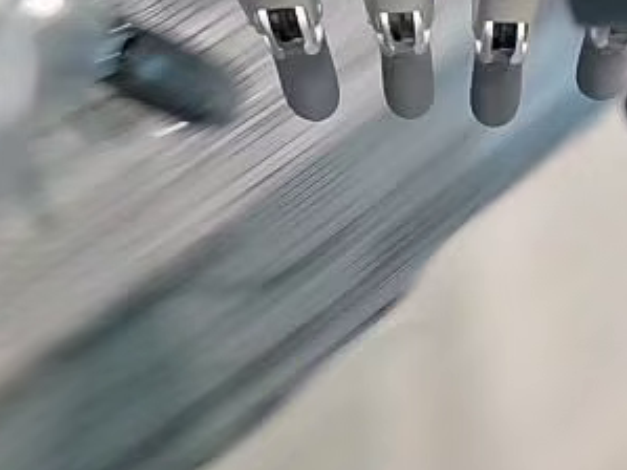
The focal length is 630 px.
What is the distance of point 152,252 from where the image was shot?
2.456 feet

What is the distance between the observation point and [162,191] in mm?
748

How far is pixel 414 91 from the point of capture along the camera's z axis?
201 mm

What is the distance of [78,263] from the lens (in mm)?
733

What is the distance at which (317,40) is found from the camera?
173 millimetres

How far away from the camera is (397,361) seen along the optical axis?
62.9 cm

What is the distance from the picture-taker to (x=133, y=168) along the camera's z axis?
0.73m

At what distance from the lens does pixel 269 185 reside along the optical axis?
0.78 m
